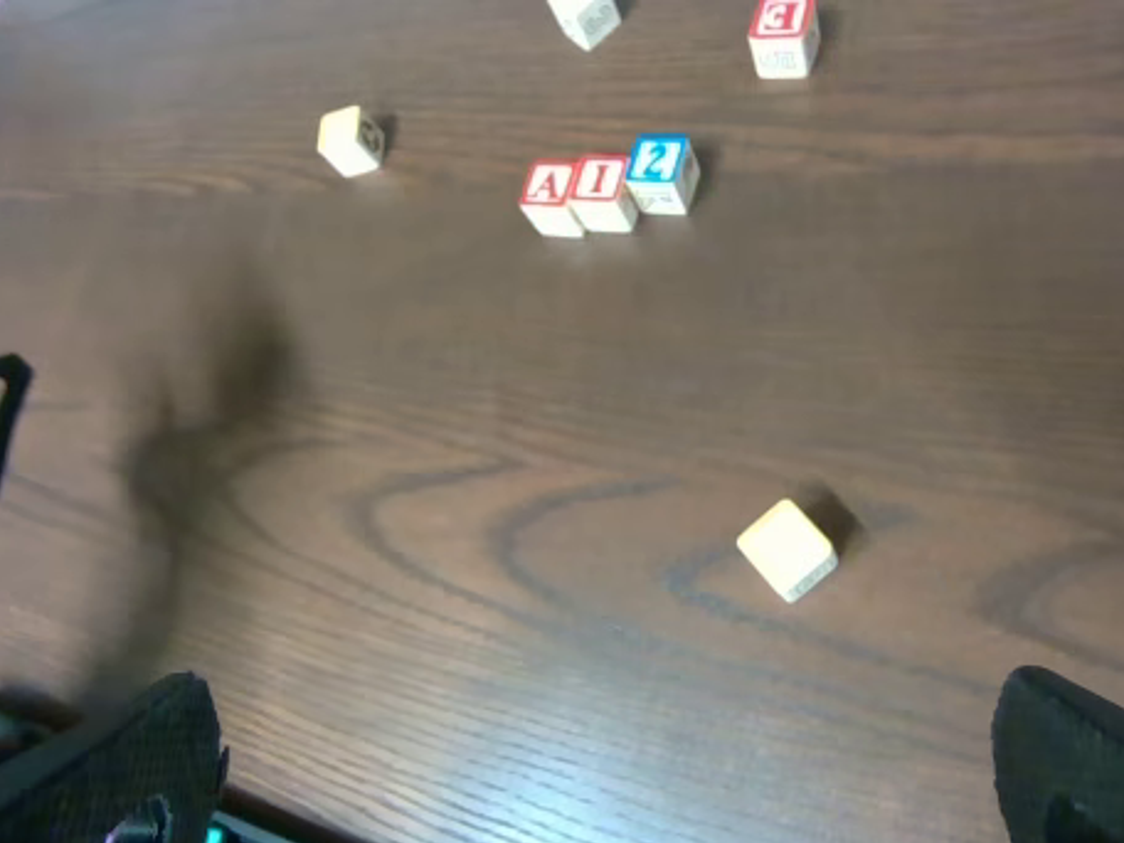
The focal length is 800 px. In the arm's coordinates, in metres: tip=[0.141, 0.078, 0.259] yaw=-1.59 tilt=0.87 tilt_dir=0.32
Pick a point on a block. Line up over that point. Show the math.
Block: pixel (785, 543)
Going straight down, the gripper lands at: (838, 748)
Gap right in the picture ≈ -0.011 m
Gap up in the picture ≈ 0.081 m
Picture right, in the arm's axes = (cos(yaw), sin(yaw)) = (cos(-1.59), sin(-1.59)) = (-0.019, -1.000)
Picture up, in the arm's axes = (-sin(yaw), cos(yaw)) = (1.000, -0.019)
Move = gap right * picture right + gap up * picture up = -0.011 * (-0.019, -1.000) + 0.081 * (1.000, -0.019) = (0.081, 0.009) m
Goal = tip + move = (0.141, 0.078) + (0.081, 0.009) = (0.222, 0.087) m
Length of the move = sqrt(0.081^2 + 0.009^2) = 0.081 m
Lined up already (within 0.02 m)? 0.081 >= 0.02, so no
